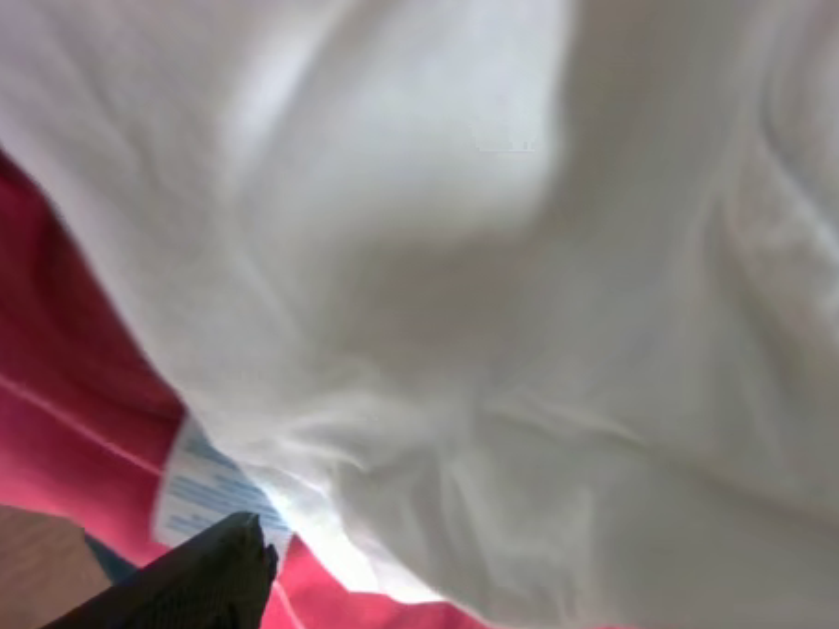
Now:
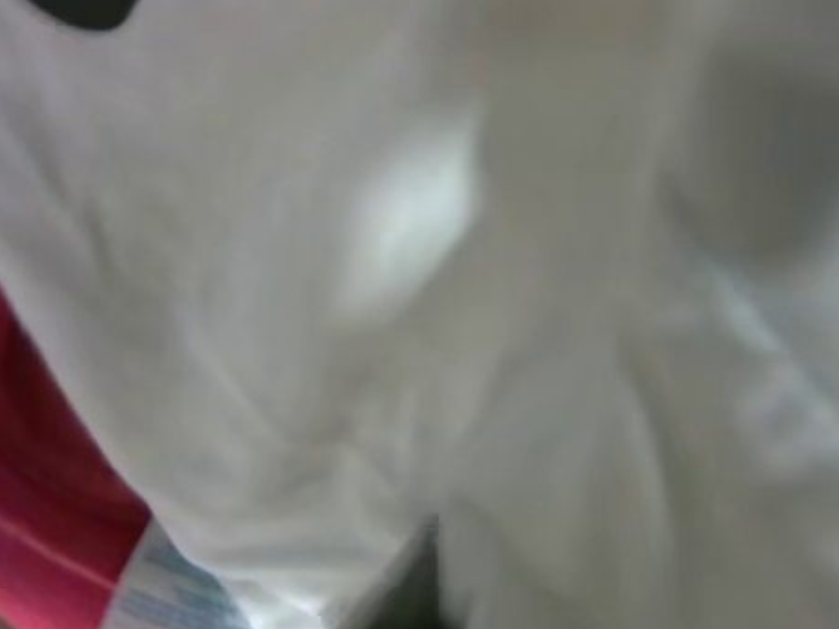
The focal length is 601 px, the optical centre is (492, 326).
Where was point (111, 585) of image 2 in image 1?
[159, 472]
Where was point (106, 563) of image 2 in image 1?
[150, 452]
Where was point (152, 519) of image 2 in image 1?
[187, 414]
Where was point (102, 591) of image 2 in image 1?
[151, 477]
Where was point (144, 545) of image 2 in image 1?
[182, 437]
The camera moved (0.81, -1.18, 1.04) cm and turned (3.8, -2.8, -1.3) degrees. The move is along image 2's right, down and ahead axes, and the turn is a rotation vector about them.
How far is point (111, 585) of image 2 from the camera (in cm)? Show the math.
Same point in image 1: (159, 472)
Lens distortion: small
Without the rotation = (159, 472) rotated by (-3.8, 2.8, 1.3) degrees = (187, 503)
Parallax in y = 503 - 585 = -82 px
Pixels from centre = 503 - 326 = 177 px
Depth = (focal length × move down - pixels from centre × move ahead) / parallax = (601 × (-1.18) - 177 × 1.04) / (-82) = (-709.18 - 184.08) / (-82) = -893.26 / (-82) = 10.9 cm
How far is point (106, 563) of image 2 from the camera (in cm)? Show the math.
Same point in image 1: (150, 452)
Lens distortion: small
Without the rotation = (150, 452) rotated by (-3.8, 2.8, 1.3) degrees = (180, 483)
Parallax in y = 483 - 563 = -80 px
Pixels from centre = 483 - 326 = 157 px
Depth = (focal length × move down - pixels from centre × move ahead) / parallax = (601 × (-1.18) - 157 × 1.04) / (-80) = (-709.18 - 163.28) / (-80) = -872.46 / (-80) = 10.9 cm
